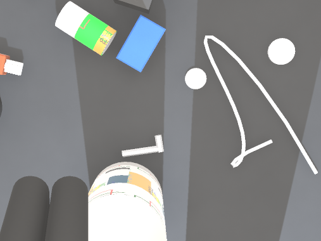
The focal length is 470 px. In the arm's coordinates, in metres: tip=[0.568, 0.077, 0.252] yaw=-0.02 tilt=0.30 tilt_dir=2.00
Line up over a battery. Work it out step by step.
Battery: pixel (85, 28)
Going straight down, the gripper lands at: (120, 108)
Gap right in the picture ≈ -0.029 m
Gap up in the picture ≈ 0.072 m
Picture right, in the arm's axes = (cos(yaw), sin(yaw)) = (cos(-0.02), sin(-0.02)) = (1.000, -0.020)
Picture up, in the arm's axes = (-sin(yaw), cos(yaw)) = (0.020, 1.000)
Move = gap right × picture right + gap up × picture up = -0.029 × (1.000, -0.020) + 0.072 × (0.020, 1.000) = (-0.028, 0.073) m
New position = tip + move = (0.568, 0.077) + (-0.028, 0.073) = (0.540, 0.150) m
Distance to move = √((-0.028)² + 0.073²) = 0.078 m
Already lined up (within 0.02 m)? 0.078 ≥ 0.02, so no
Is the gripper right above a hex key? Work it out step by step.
Hex key: pixel (145, 150)
Going straight down, the gripper lands at: (120, 108)
Gap right in the picture ≈ 0.025 m
Gap up in the picture ≈ -0.038 m
Picture right, in the arm's axes = (cos(yaw), sin(yaw)) = (cos(-0.02), sin(-0.02)) = (1.000, -0.020)
Picture up, in the arm's axes = (-sin(yaw), cos(yaw)) = (0.020, 1.000)
Move = gap right × picture right + gap up × picture up = 0.025 × (1.000, -0.020) + (-0.038) × (0.020, 1.000) = (0.024, -0.038) m
New position = tip + move = (0.568, 0.077) + (0.024, -0.038) = (0.592, 0.039) m
Distance to move = √(0.024² + (-0.038)²) = 0.045 m
Lined up (within 0.02 m)? 0.045 ≥ 0.02, so no
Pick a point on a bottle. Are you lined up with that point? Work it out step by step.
Bottle: pixel (126, 223)
Going straight down, the gripper lands at: (120, 108)
Gap right in the picture ≈ 0.015 m
Gap up in the picture ≈ -0.060 m
Picture right, in the arm's axes = (cos(yaw), sin(yaw)) = (cos(-0.02), sin(-0.02)) = (1.000, -0.020)
Picture up, in the arm's axes = (-sin(yaw), cos(yaw)) = (0.020, 1.000)
Move = gap right × picture right + gap up × picture up = 0.015 × (1.000, -0.020) + (-0.060) × (0.020, 1.000) = (0.014, -0.060) m
New position = tip + move = (0.568, 0.077) + (0.014, -0.060) = (0.582, 0.017) m
Distance to move = √(0.014² + (-0.060)²) = 0.062 m
Lined up (within 0.02 m)? 0.062 ≥ 0.02, so no
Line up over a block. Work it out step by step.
Block: pixel (140, 43)
Going straight down, the gripper lands at: (120, 108)
Gap right in the picture ≈ 0.019 m
Gap up in the picture ≈ 0.059 m
Picture right, in the arm's axes = (cos(yaw), sin(yaw)) = (cos(-0.02), sin(-0.02)) = (1.000, -0.020)
Picture up, in the arm's axes = (-sin(yaw), cos(yaw)) = (0.020, 1.000)
Move = gap right × picture right + gap up × picture up = 0.019 × (1.000, -0.020) + 0.059 × (0.020, 1.000) = (0.020, 0.059) m
New position = tip + move = (0.568, 0.077) + (0.020, 0.059) = (0.588, 0.136) m
Distance to move = √(0.020² + 0.059²) = 0.062 m
Already lined up (within 0.02 m)? 0.062 ≥ 0.02, so no
